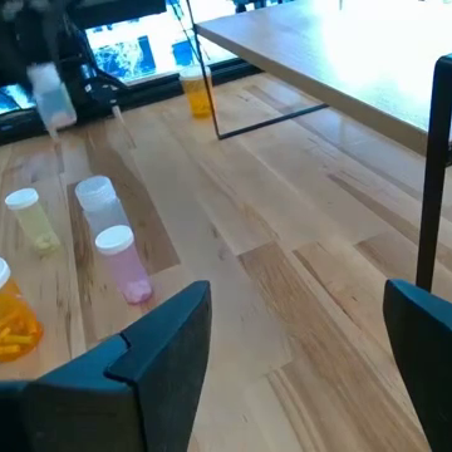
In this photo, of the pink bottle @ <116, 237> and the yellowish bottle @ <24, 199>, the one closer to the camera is the pink bottle.
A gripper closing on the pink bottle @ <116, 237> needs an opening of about 2.3cm.
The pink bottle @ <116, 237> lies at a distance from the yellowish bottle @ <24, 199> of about 13.4cm.
